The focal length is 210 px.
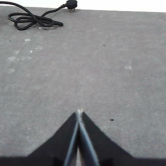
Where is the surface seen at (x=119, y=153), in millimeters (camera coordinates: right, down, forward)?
(14, 28, 82)

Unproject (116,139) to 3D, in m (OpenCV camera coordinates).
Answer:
(0.042, 0.071, 0.266)

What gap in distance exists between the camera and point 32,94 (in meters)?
0.33

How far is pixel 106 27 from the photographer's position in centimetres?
58.4

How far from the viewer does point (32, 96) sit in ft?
1.06

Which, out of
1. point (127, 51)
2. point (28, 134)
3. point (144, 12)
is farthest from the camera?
point (144, 12)

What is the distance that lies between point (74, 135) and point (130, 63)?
34.3cm

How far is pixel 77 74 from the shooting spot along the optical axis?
0.38 meters

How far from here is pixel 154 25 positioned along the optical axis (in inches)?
23.96

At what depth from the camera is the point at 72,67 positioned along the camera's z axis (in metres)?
0.40

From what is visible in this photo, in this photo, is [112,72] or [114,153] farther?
[112,72]

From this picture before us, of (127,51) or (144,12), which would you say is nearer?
(127,51)

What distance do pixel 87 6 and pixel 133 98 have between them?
19.01 inches

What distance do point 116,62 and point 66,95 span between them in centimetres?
14.8

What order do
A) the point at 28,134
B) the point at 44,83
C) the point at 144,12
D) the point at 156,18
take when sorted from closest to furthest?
the point at 28,134 → the point at 44,83 → the point at 156,18 → the point at 144,12

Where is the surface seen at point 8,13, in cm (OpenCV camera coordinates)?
(-23.5, -22.1, 64.6)

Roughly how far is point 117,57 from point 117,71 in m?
0.06

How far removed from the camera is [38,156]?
0.253ft

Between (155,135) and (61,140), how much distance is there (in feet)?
0.71

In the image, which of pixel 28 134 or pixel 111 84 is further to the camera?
pixel 111 84

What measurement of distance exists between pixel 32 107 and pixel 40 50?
18.2 cm

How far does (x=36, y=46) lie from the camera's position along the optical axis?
467mm

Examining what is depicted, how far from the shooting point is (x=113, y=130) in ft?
0.91
